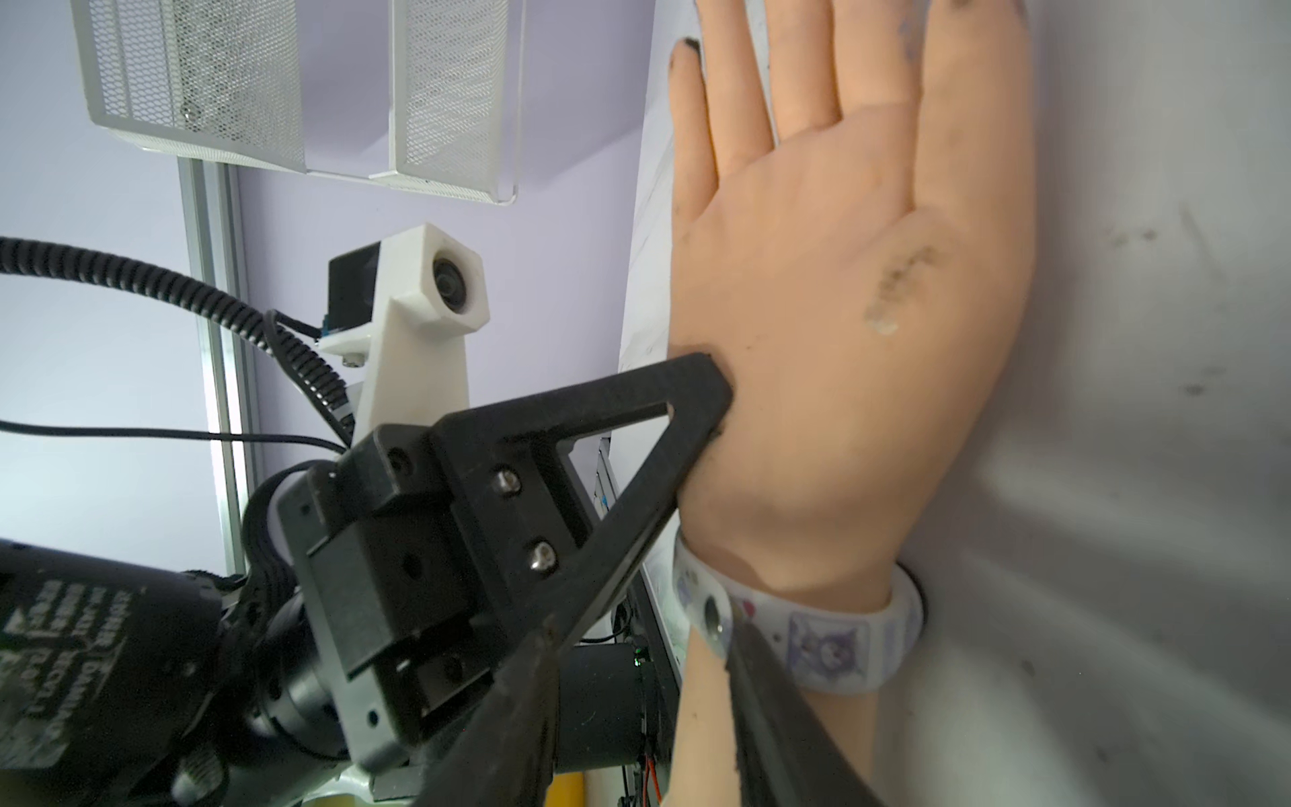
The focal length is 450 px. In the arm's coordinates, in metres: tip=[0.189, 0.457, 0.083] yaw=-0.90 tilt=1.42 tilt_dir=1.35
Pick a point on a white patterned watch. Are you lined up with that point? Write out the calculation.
White patterned watch: at (840, 654)
Spot straight below the gripper: (910, 649)
Offset right in the picture ≈ 0.015 m (as if seen from straight overhead; perspective puts the point's pixel left of the landing spot)
Offset up in the picture ≈ 0.000 m
Picture right, in the arm's axes = (cos(yaw), sin(yaw)) = (cos(-0.90), sin(-0.90)) = (0.622, -0.783)
Picture up, in the arm's axes = (-sin(yaw), cos(yaw)) = (0.783, 0.622)
Move = offset right * picture right + offset up * picture up = 0.015 * (0.622, -0.783) + 0.000 * (0.783, 0.622) = (0.009, -0.012) m
New position = tip + move = (0.189, 0.457) + (0.009, -0.012) = (0.198, 0.445) m
Distance to move = sqrt(0.009^2 + (-0.012)^2) = 0.015 m
Lined up (within 0.02 m)? 0.015 < 0.02, so yes
